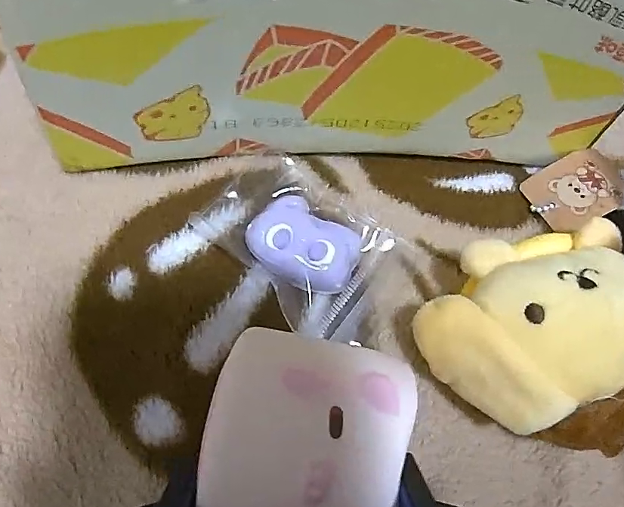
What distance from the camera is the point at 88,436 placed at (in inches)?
5.20

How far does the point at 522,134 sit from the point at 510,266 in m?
0.08

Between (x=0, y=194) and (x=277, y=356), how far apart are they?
0.15m

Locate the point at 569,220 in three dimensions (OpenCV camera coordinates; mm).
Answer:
(113, -19, 185)

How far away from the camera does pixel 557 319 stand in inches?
5.00

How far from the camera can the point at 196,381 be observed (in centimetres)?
14.6

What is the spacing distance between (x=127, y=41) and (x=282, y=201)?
0.266ft

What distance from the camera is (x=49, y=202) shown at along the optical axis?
6.79 inches

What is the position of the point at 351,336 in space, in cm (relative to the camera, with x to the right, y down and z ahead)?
(1.4, 2.9, 16.1)

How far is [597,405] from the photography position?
0.13 metres

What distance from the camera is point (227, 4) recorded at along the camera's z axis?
0.12 metres

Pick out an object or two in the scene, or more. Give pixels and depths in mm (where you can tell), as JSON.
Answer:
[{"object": "open cardboard box", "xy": [319, 51], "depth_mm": 145}, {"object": "clear bag", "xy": [303, 247]}, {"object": "paper tag", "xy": [579, 190], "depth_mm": 189}, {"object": "yellow bear plush", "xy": [544, 337], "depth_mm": 126}, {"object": "pink squishy toy", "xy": [303, 458], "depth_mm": 95}]

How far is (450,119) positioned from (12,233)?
185 mm

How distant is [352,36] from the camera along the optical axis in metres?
0.14

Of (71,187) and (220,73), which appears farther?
(71,187)

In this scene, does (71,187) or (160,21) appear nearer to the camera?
(160,21)

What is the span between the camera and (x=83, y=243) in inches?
6.51

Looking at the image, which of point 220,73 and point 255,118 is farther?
point 255,118
